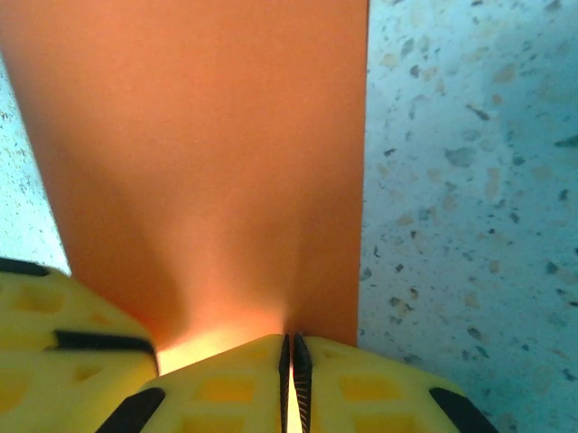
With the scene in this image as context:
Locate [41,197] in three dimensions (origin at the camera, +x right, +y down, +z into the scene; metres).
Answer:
(-0.115, -0.011, 0.161)

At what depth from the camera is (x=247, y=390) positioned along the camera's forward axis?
0.206 feet

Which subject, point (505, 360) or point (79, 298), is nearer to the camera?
point (505, 360)

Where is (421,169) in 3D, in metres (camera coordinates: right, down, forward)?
(0.023, -0.009, 0.063)

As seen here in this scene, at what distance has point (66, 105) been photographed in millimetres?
108

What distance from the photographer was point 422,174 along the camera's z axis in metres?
0.063

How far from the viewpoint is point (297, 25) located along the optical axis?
0.214 feet

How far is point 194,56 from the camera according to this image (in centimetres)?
7.9

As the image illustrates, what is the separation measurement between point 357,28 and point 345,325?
0.061m

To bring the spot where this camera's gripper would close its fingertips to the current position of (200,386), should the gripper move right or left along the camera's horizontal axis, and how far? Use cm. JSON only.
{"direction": "left", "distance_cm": 1.8}

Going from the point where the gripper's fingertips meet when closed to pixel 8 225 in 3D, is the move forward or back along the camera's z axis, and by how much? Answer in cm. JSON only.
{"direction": "forward", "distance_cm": 10.6}

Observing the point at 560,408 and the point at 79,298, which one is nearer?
the point at 560,408

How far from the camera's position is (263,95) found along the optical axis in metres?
0.073

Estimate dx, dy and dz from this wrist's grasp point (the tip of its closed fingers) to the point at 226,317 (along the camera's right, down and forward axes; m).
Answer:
(-0.020, -0.007, 0.008)

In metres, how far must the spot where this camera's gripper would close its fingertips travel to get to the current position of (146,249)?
0.055

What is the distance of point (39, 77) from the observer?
0.109 meters

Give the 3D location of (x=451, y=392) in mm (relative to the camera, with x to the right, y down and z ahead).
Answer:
(28, 30, 61)

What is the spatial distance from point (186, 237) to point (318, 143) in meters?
0.049

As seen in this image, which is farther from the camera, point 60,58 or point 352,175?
point 60,58

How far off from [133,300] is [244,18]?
9.5 cm

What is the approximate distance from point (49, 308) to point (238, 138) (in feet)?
0.207

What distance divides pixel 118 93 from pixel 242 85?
0.140 feet

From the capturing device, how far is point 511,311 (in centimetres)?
6.1

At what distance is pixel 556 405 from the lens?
0.200 ft

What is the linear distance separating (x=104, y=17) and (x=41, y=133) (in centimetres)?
5.0
